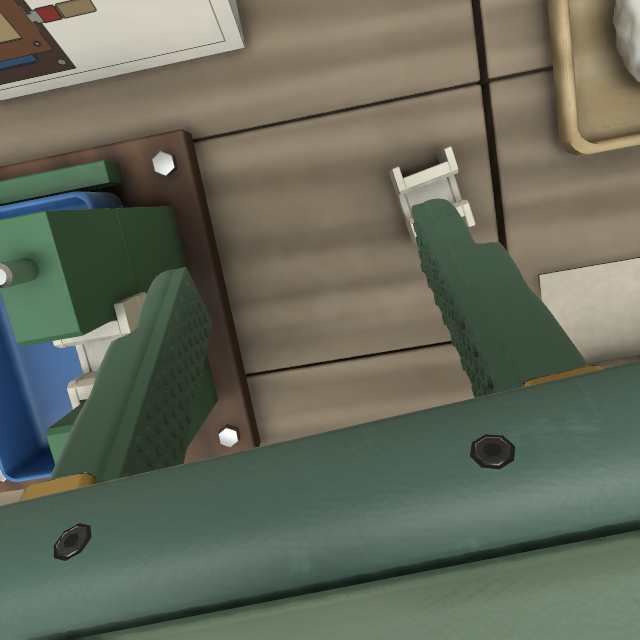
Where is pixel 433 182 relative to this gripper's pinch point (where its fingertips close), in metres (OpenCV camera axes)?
(0.068, -0.063, 0.151)

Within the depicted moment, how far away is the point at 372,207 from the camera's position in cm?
31.8

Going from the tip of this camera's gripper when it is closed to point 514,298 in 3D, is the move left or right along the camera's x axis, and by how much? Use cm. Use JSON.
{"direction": "right", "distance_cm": 4.0}

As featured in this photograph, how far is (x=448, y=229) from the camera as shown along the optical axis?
0.13 metres

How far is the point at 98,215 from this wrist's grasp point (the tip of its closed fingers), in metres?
0.11

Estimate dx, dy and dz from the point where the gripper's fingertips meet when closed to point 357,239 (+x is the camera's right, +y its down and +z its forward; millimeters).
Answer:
(27, -33, 171)

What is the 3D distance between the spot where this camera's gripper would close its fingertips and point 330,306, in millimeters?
181

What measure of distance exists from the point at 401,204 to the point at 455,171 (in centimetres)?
3.5

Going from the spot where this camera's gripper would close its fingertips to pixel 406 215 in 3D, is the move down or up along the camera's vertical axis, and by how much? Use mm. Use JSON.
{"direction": "up", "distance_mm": 45}

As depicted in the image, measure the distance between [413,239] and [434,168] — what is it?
0.136 ft

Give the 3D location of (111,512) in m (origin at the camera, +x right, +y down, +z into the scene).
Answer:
(-0.026, 0.024, 0.066)

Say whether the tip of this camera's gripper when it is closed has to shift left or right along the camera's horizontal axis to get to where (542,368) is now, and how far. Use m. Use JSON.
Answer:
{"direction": "right", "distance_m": 0.039}

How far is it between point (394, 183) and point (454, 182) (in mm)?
34

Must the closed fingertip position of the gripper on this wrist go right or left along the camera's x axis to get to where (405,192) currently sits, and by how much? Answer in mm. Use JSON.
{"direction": "right", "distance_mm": 51}

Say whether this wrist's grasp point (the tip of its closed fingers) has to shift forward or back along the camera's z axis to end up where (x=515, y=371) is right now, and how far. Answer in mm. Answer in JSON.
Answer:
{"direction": "back", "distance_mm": 68}

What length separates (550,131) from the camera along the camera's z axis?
0.30m

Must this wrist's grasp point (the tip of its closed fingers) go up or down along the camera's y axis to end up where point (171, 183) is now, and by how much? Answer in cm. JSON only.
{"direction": "up", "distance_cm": 6.2}

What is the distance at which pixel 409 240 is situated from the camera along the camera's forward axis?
0.32 m

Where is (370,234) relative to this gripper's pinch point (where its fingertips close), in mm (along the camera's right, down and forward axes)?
(34, -36, 170)

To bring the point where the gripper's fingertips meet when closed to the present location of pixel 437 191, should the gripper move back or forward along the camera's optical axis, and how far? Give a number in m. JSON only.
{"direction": "forward", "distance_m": 0.152}
